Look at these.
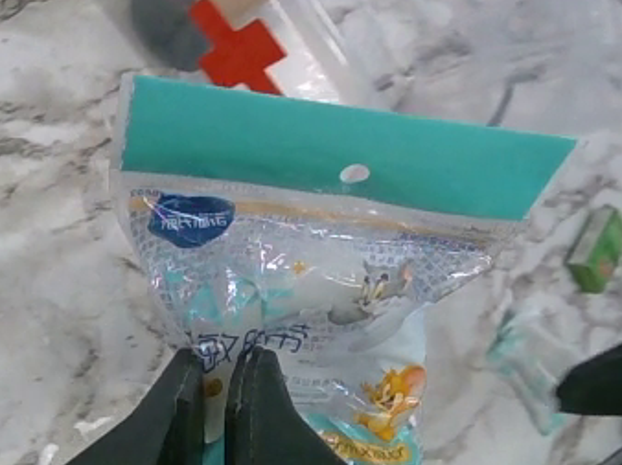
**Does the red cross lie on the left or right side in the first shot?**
Left

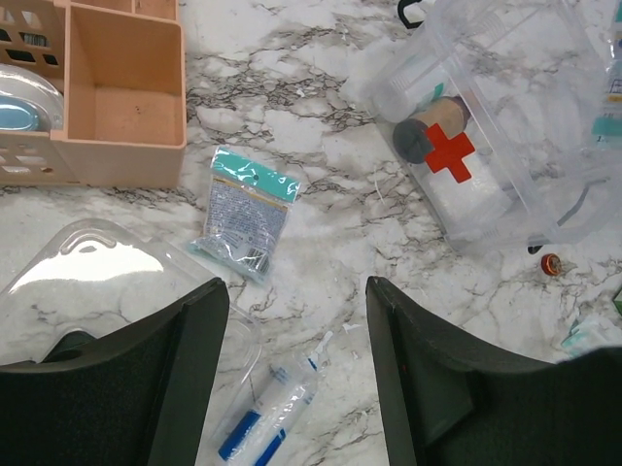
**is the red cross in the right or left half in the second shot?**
Right

